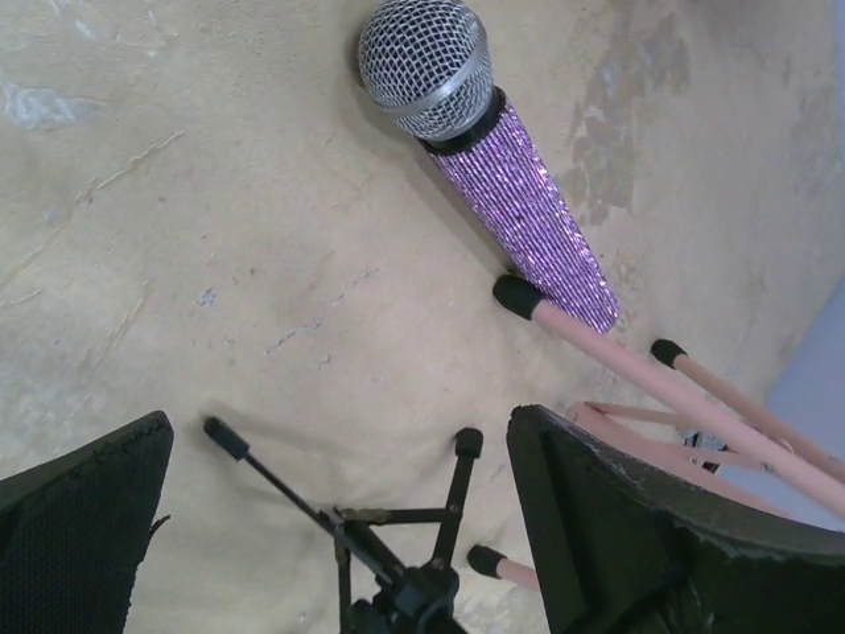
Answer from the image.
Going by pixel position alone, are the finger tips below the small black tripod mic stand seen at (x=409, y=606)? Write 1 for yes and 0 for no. 0
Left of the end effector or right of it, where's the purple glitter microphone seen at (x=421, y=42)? right
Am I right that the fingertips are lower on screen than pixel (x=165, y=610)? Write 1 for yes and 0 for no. 0
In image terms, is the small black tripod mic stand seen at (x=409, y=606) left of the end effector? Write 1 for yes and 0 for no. 0
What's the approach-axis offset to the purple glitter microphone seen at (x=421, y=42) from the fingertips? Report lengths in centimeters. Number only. 12.9
